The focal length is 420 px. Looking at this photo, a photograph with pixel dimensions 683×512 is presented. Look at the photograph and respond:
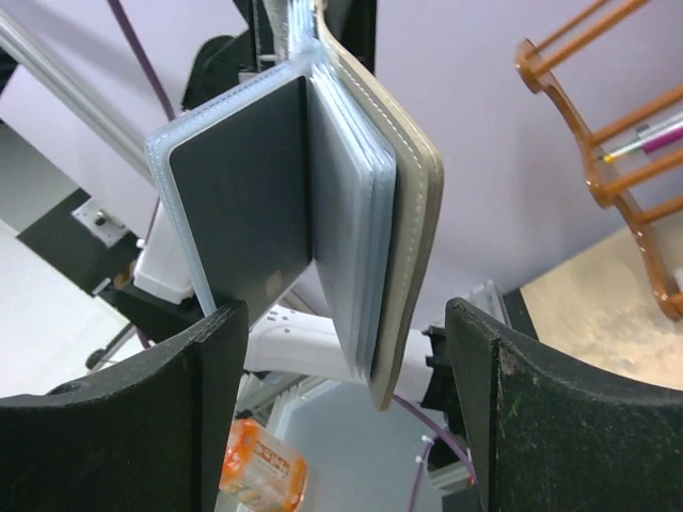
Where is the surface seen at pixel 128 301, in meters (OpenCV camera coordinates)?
(-0.203, 0.037, 0.384)

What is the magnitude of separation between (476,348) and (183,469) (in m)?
0.077

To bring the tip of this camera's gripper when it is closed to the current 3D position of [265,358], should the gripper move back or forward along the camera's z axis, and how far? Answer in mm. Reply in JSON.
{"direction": "forward", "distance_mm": 275}

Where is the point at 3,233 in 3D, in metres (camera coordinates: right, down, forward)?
(-2.135, -0.177, 2.561)

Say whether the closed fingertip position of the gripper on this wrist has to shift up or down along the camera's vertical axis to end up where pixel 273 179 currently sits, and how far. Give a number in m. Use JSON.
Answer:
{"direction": "up", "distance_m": 0.042}

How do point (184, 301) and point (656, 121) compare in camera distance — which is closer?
point (184, 301)

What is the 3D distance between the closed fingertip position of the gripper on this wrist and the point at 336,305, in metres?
0.005

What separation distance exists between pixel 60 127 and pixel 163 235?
28.89 inches

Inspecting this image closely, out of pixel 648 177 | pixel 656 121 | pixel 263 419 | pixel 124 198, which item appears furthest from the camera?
pixel 263 419

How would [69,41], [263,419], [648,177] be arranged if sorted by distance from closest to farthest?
[648,177], [69,41], [263,419]

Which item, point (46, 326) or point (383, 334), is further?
point (46, 326)

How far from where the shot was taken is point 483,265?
71.6 centimetres

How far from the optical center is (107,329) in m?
2.648

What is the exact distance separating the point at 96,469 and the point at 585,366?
0.091 metres

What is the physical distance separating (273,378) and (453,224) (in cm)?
74.7

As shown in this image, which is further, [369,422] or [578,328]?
[369,422]

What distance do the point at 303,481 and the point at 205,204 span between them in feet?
2.229

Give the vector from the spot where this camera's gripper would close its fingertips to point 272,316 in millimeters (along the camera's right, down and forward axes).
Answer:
(-78, 41, 288)

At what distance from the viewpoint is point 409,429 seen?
2.001 feet

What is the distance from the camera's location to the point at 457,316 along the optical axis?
0.429 feet

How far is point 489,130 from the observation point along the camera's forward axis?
602mm

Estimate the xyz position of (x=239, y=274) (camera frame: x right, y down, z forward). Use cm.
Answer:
(-3.7, 0.4, 14.1)

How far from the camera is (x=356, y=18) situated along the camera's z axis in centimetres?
22.1

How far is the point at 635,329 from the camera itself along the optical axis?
0.471 meters

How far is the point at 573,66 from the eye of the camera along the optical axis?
21.01 inches

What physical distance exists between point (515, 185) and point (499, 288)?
19.1 centimetres

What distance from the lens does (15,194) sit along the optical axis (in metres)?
2.725
